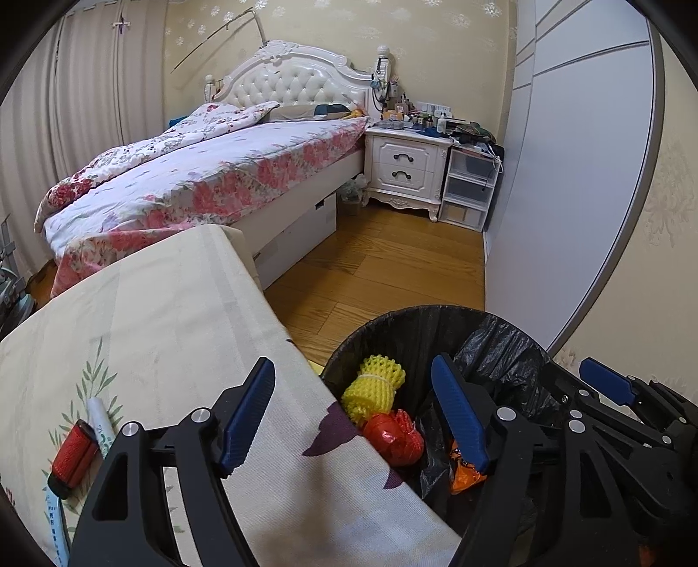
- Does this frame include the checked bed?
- No.
- Where in the image can you see the cloth-covered bench?
- (x=166, y=314)
- Is a floral bed visible?
- Yes.
- Depth-wise, which is further back, the spot at (x=394, y=114) or the spot at (x=277, y=508)?
- The spot at (x=394, y=114).
